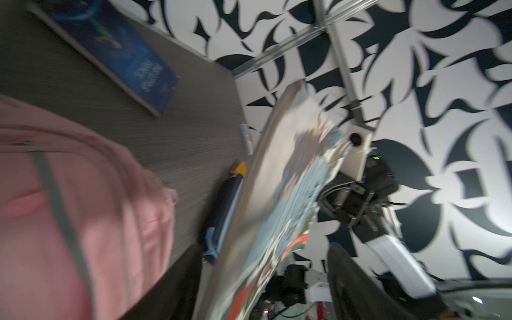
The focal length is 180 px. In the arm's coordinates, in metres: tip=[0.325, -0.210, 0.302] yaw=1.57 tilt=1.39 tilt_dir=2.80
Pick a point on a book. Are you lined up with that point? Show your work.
Book: at (93, 27)
Going straight down, the gripper lands at: (76, 287)
Error right in the image ≈ -0.145 m (measured in the arm's xy plane; from this camera angle, the point appears right of the landing spot)
Error up in the image ≈ 0.334 m
Image right, in the arm's axes = (cos(yaw), sin(yaw)) = (cos(1.57), sin(1.57)) = (0.001, 1.000)
Image up, in the arm's axes = (-sin(yaw), cos(yaw)) = (-1.000, 0.001)
Move = error right · image right + error up · image up = -0.145 · (0.001, 1.000) + 0.334 · (-1.000, 0.001) = (-0.334, -0.145) m
Target = tip + move = (0.325, -0.210) + (-0.334, -0.145) = (-0.009, -0.355) m
Distance to move = √((-0.334)² + (-0.145)²) = 0.364 m
Lined up (within 0.02 m)? 0.364 ≥ 0.02, so no
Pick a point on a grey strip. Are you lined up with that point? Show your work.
Grey strip: at (50, 186)
Going straight down, the gripper lands at: (76, 287)
Error right in the image ≈ -0.060 m
Error up in the image ≈ 0.067 m
Image right, in the arm's axes = (cos(yaw), sin(yaw)) = (cos(1.57), sin(1.57)) = (0.001, 1.000)
Image up, in the arm's axes = (-sin(yaw), cos(yaw)) = (-1.000, 0.001)
Move = error right · image right + error up · image up = -0.060 · (0.001, 1.000) + 0.067 · (-1.000, 0.001) = (-0.067, -0.060) m
Target = tip + move = (0.325, -0.210) + (-0.067, -0.060) = (0.258, -0.270) m
Distance to move = √((-0.067)² + (-0.060)²) = 0.090 m
Lined up (within 0.02 m)? 0.090 ≥ 0.02, so no
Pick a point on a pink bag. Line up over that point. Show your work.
Pink bag: at (88, 209)
Going straight down, the gripper lands at: (76, 287)
Error right in the image ≈ -0.025 m (measured in the arm's xy plane; from this camera angle, the point appears right of the landing spot)
Error up in the image ≈ 0.060 m
Image right, in the arm's axes = (cos(yaw), sin(yaw)) = (cos(1.57), sin(1.57)) = (0.001, 1.000)
Image up, in the arm's axes = (-sin(yaw), cos(yaw)) = (-1.000, 0.001)
Move = error right · image right + error up · image up = -0.025 · (0.001, 1.000) + 0.060 · (-1.000, 0.001) = (-0.060, -0.025) m
Target = tip + move = (0.325, -0.210) + (-0.060, -0.025) = (0.265, -0.235) m
Distance to move = √((-0.060)² + (-0.025)²) = 0.065 m
Lined up before the move (within 0.02 m)? 0.065 ≥ 0.02, so no
